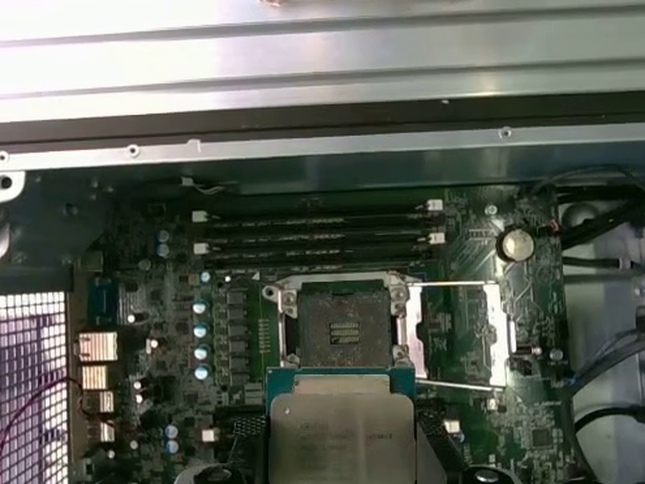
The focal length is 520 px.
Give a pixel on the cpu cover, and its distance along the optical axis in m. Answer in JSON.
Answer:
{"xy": [459, 334], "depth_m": 0.334}

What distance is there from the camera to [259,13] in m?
0.366

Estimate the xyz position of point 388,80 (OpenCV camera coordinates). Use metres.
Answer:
(0.046, -0.113, 0.361)

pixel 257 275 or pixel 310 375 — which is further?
pixel 257 275

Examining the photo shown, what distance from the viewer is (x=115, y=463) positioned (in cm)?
32.4

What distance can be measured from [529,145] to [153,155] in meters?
0.139

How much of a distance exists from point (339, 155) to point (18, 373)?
0.191 metres

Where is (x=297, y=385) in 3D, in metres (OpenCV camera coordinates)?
(-0.008, 0.046, 0.167)

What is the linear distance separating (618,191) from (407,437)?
279 millimetres

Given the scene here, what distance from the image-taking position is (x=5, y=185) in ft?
0.634

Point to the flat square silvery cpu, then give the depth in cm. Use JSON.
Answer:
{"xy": [339, 440], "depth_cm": 15.7}

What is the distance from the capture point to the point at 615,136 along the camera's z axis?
189 mm

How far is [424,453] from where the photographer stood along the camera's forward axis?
143 mm

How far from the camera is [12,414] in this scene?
0.243 meters

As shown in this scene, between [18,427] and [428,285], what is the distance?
0.240 meters

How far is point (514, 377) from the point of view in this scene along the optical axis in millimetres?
332

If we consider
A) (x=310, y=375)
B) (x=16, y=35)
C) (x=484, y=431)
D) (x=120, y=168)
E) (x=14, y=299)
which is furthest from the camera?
(x=16, y=35)

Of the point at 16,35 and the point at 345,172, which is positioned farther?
the point at 16,35

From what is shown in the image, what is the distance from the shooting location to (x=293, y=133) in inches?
7.44
